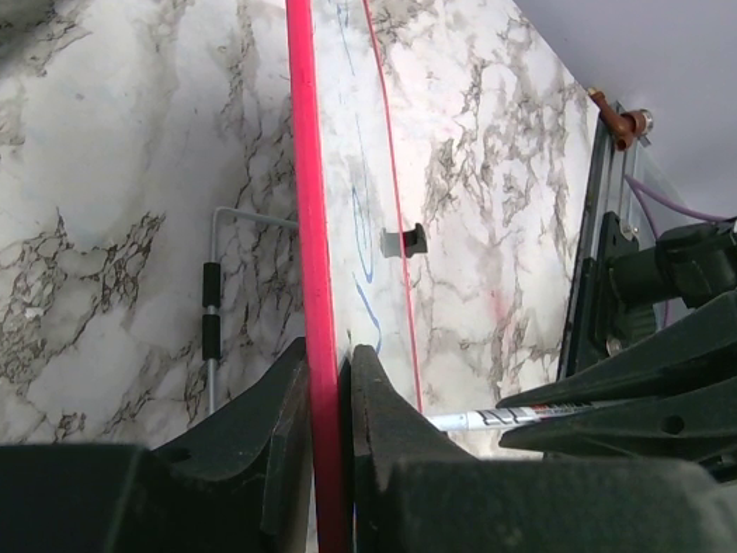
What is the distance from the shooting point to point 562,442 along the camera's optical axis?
0.268 m

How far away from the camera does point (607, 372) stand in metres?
0.260

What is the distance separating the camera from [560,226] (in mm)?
624

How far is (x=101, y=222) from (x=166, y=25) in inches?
5.99

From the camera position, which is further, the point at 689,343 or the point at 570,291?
the point at 570,291

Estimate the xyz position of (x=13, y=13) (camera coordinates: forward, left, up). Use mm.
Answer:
(303, 199, 147)

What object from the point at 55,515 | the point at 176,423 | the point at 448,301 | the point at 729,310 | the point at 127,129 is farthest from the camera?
the point at 448,301

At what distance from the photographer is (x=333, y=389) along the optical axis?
0.116 meters

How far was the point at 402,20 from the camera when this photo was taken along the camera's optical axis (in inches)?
21.36

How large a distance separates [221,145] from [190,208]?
54mm

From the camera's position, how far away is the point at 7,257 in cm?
26.6

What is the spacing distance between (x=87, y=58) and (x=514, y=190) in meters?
0.414

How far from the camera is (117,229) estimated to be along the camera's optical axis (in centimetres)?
30.5

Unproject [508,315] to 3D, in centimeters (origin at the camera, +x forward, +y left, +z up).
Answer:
(51.6, -13.1, -3.6)

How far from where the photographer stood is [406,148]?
1.601ft

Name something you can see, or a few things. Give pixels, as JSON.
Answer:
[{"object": "wire stand", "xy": [212, 327]}]

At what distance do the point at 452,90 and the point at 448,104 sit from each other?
23 millimetres

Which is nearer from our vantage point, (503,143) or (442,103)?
(442,103)
